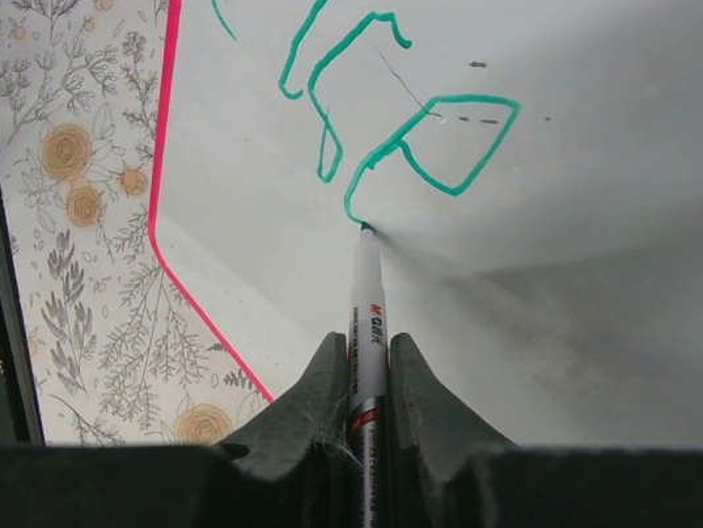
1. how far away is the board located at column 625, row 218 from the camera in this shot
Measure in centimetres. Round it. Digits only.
13
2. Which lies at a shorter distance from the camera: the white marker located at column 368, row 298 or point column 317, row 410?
point column 317, row 410
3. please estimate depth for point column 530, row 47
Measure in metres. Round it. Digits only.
0.12
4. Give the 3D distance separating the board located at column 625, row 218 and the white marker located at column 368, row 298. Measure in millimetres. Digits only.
66
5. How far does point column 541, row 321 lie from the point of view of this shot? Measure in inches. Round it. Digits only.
6
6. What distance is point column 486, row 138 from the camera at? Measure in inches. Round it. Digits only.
6
